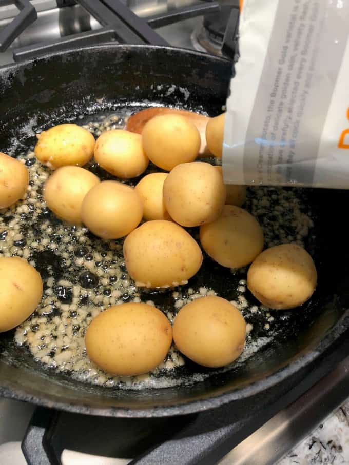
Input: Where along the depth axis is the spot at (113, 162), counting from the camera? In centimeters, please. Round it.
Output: 38 cm
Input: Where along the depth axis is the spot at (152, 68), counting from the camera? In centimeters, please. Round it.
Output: 43 cm
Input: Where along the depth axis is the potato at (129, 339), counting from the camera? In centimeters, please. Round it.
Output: 31 cm
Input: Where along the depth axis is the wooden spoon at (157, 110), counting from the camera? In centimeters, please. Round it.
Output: 43 cm
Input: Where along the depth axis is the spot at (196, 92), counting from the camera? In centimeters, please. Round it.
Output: 44 cm
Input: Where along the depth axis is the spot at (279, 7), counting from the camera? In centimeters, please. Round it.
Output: 28 cm
